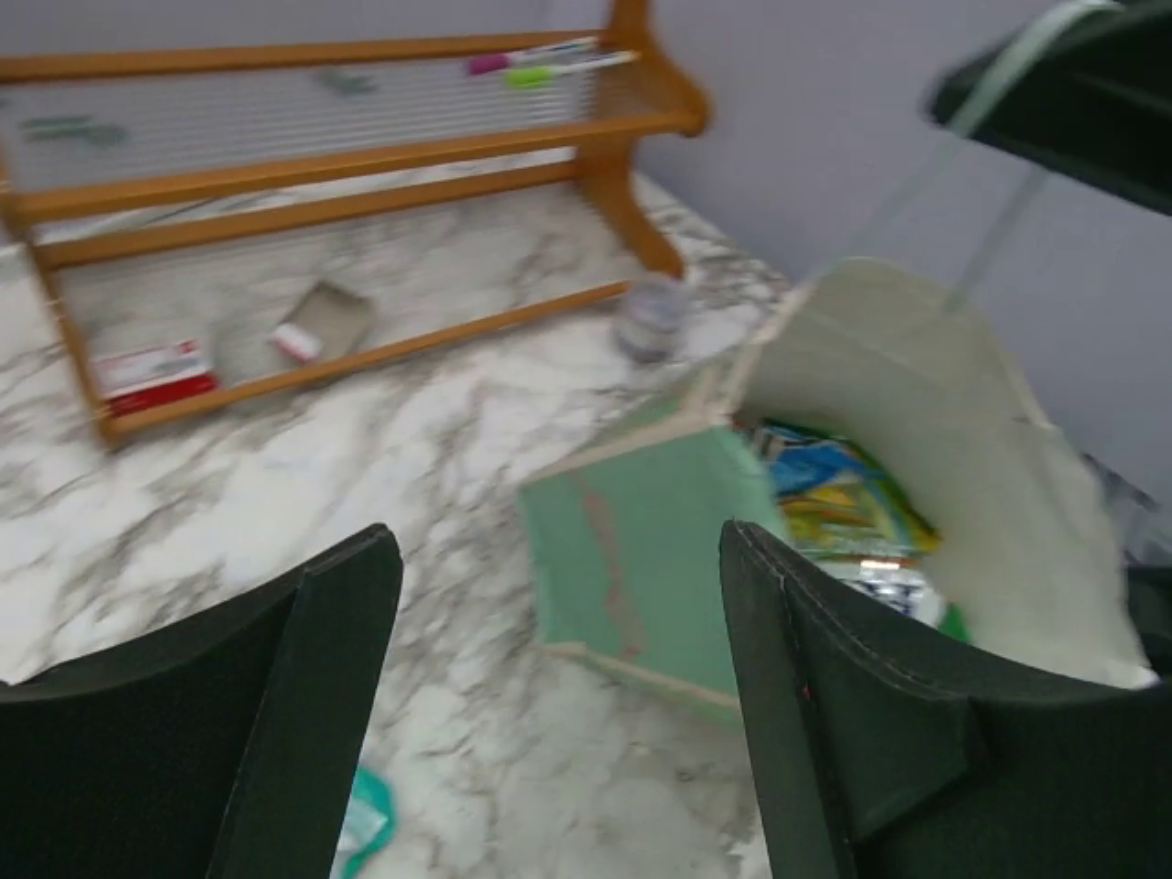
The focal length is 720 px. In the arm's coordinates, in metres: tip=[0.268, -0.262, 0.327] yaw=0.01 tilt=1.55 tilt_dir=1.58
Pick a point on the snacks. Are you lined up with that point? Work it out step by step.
Snacks: pixel (832, 491)
Where the gripper would land if it went straight down: (435, 832)
Error right in the image ≈ 0.189 m
Error up in the image ≈ 0.153 m
Image right, in the arm's axes = (cos(yaw), sin(yaw)) = (cos(0.01), sin(0.01)) = (1.000, 0.010)
Image up, in the arm's axes = (-sin(yaw), cos(yaw)) = (-0.010, 1.000)
Move = error right · image right + error up · image up = 0.189 · (1.000, 0.010) + 0.153 · (-0.010, 1.000) = (0.187, 0.155) m
Goal = tip + move = (0.268, -0.262) + (0.187, 0.155) = (0.455, -0.107) m
Length of the move = √(0.187² + 0.155²) = 0.243 m
Lined up (within 0.02 m)? 0.243 ≥ 0.02, so no
